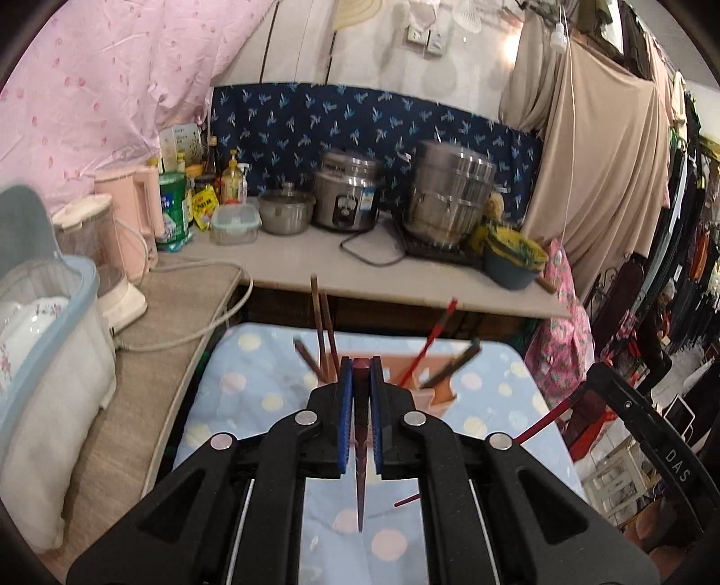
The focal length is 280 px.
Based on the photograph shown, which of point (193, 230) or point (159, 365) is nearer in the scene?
point (159, 365)

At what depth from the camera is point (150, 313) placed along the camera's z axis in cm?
41.6

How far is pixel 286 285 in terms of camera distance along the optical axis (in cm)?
63.6

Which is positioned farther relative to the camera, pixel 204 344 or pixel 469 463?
pixel 204 344

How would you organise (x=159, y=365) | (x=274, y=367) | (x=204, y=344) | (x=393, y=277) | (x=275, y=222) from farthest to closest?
(x=275, y=222), (x=393, y=277), (x=274, y=367), (x=204, y=344), (x=159, y=365)

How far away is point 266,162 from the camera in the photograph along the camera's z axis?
1.04 meters

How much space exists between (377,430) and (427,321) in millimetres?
825

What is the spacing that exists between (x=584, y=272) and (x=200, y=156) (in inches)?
74.60

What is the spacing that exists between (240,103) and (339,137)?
44.9 centimetres

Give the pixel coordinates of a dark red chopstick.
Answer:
(360, 477)

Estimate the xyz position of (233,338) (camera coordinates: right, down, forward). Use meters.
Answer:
(-0.256, 0.094, 0.508)

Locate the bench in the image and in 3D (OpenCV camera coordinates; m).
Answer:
(252,396), at (-0.179, 0.173, 0.409)

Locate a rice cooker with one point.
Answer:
(347, 198)

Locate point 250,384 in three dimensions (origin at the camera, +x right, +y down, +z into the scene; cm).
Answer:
(-18.9, 15.8, 42.6)

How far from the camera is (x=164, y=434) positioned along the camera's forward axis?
0.25m

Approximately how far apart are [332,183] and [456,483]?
0.86 metres

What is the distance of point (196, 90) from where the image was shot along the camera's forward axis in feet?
2.18

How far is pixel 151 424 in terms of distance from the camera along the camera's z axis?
10.09 inches

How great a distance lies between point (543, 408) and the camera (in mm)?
459

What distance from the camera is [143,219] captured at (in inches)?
17.46

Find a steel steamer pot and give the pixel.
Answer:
(450, 194)
